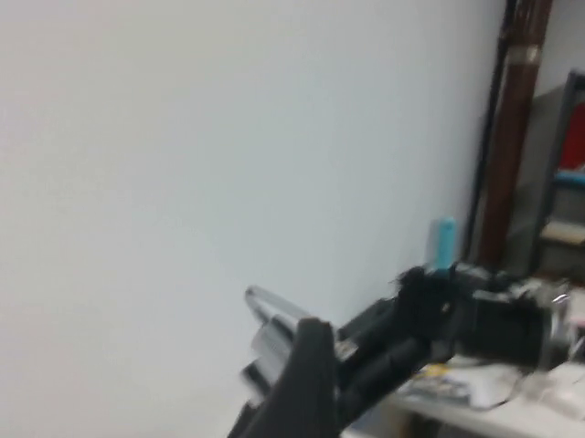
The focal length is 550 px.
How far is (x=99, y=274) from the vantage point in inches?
25.85

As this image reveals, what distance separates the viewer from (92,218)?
63.5 cm

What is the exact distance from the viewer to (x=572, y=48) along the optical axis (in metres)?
2.59

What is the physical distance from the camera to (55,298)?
1.993ft

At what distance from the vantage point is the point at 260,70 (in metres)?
0.88

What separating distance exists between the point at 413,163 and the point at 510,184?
4.207 feet

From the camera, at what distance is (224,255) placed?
88.5 cm

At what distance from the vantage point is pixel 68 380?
0.64 m

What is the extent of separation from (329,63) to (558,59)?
2001mm

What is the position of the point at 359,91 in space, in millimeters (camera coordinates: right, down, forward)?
(158, -315, 1251)

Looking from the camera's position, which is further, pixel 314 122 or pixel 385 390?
pixel 314 122

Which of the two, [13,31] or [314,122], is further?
[314,122]

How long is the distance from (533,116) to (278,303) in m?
2.25

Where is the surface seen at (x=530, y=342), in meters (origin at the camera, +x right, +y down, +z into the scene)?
(0.204, 0.094, 0.472)

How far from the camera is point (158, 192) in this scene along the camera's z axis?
2.374ft

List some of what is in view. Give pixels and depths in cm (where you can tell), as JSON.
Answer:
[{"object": "brown pole", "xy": [512, 128], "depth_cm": 271.0}, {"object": "cluttered desk", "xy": [494, 392]}]

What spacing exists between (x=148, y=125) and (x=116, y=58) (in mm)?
91

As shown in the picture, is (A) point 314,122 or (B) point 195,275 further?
(A) point 314,122
